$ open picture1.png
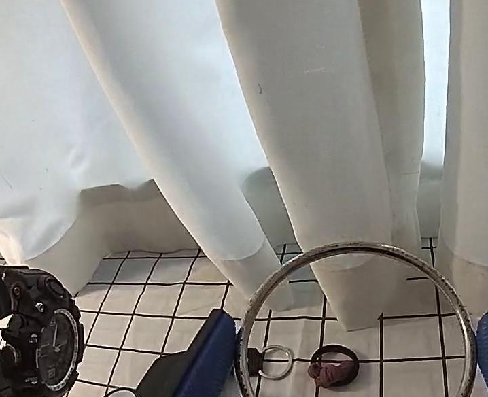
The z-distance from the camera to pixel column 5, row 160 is 35.2 cm.
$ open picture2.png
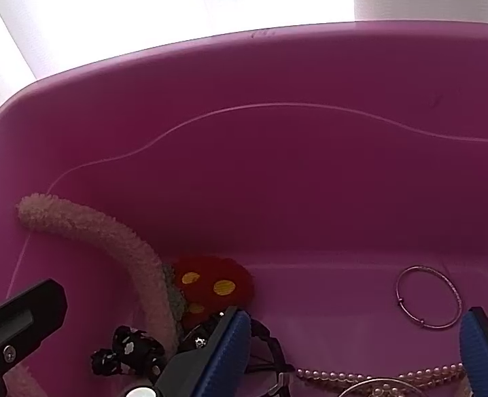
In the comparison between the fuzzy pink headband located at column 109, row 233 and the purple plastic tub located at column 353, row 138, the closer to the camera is the purple plastic tub.
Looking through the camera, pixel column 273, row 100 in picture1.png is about 20.5 cm away.
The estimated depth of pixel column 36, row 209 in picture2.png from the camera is 24.2 cm.
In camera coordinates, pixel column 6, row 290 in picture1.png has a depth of 16.2 cm.
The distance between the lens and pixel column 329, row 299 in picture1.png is 30.0 cm.
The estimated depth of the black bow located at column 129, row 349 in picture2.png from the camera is 27.3 cm.
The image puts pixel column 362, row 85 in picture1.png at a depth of 21.1 cm.
